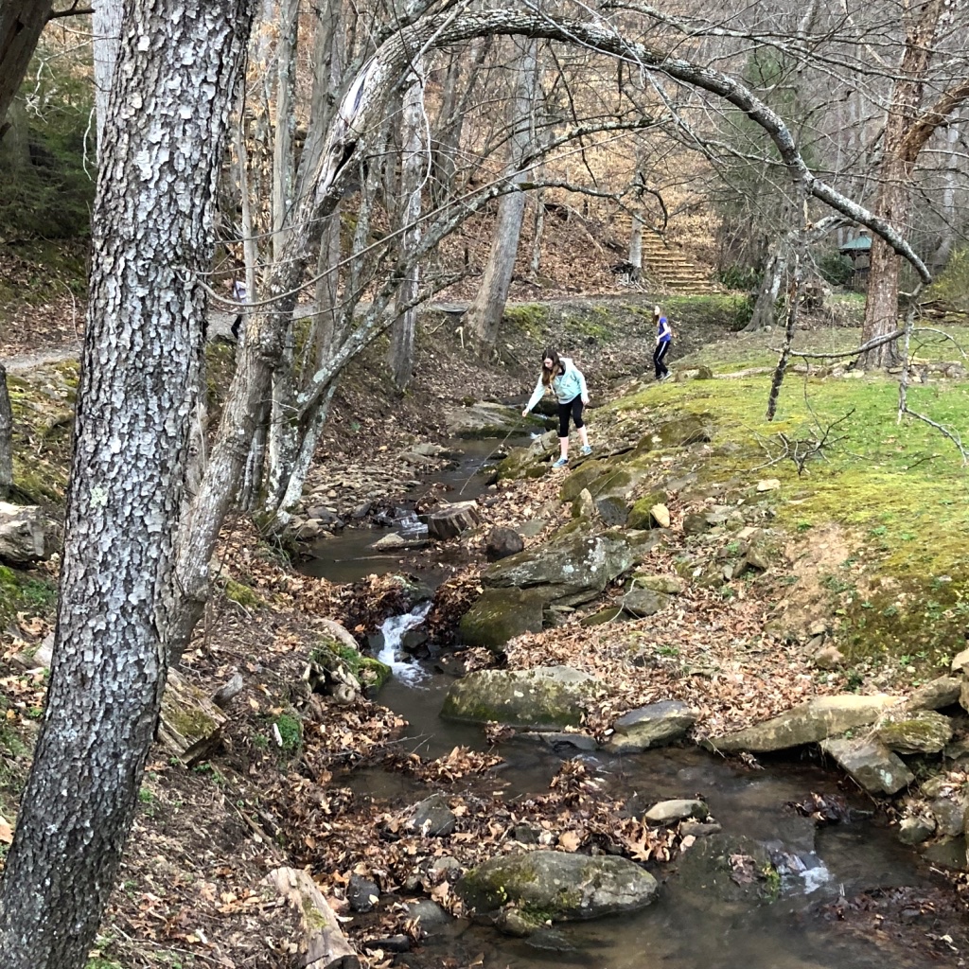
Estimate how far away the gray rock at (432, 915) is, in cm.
491.8
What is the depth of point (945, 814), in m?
5.41
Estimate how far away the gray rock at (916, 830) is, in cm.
545.7
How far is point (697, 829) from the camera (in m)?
5.62
